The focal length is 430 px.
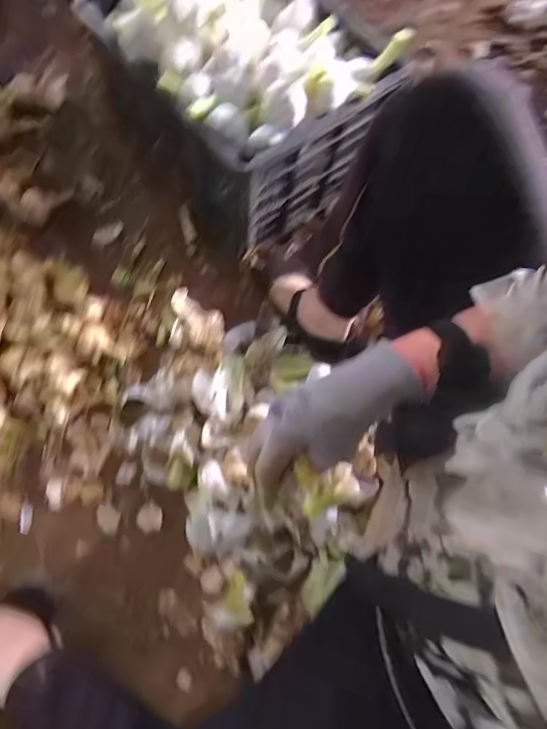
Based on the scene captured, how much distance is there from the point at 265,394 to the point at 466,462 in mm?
392

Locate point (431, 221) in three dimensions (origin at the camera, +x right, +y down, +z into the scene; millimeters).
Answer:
(141, -133, 437)

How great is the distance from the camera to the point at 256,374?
68.7cm

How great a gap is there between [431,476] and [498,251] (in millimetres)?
224

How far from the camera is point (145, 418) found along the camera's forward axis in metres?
0.64

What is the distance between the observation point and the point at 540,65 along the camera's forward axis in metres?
0.88

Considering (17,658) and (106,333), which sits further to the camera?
(106,333)

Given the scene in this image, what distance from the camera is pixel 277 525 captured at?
608mm

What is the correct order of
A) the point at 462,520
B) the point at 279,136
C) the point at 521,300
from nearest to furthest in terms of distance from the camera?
the point at 462,520, the point at 521,300, the point at 279,136

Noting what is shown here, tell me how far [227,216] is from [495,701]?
0.76 m

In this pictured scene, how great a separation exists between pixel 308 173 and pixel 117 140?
13.82 inches

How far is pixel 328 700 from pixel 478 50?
3.481ft

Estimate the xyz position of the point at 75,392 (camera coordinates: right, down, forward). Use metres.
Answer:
(-0.319, 0.046, 0.637)

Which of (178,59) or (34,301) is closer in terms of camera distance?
(178,59)

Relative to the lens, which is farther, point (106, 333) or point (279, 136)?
point (106, 333)

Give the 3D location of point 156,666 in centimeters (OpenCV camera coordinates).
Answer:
(-16.8, 42.3, 56.6)

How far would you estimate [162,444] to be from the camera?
64.1 cm

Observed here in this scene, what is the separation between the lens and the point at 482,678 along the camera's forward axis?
0.30 m

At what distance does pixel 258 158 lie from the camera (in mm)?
572

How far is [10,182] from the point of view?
75.5 cm

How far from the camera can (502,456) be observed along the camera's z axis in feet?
0.88

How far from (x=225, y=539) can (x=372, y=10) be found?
38.99 inches

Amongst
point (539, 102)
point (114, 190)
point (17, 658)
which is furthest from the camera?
point (539, 102)
